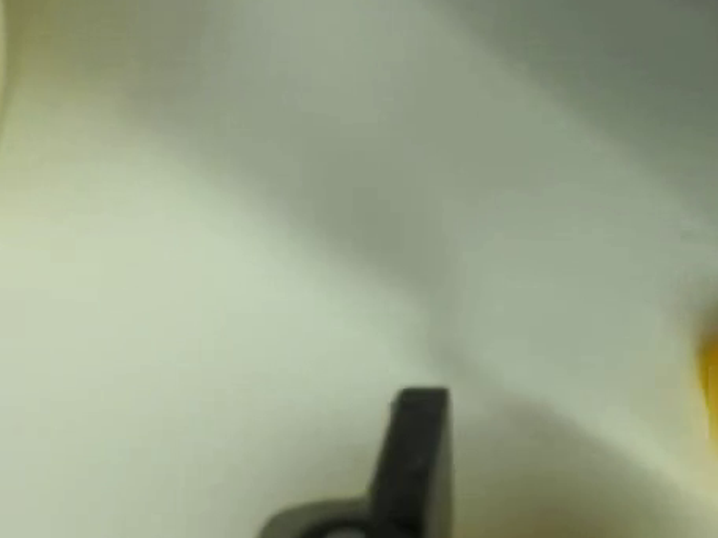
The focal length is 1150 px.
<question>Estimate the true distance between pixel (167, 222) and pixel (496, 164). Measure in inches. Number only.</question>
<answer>2</answer>
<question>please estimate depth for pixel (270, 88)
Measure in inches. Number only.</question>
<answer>7</answer>
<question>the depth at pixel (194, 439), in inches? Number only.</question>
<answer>8</answer>
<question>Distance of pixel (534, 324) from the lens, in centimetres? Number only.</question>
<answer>17</answer>
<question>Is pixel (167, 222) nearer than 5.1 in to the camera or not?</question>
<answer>Nope.</answer>
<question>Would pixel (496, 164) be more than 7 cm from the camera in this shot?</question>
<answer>Yep.</answer>
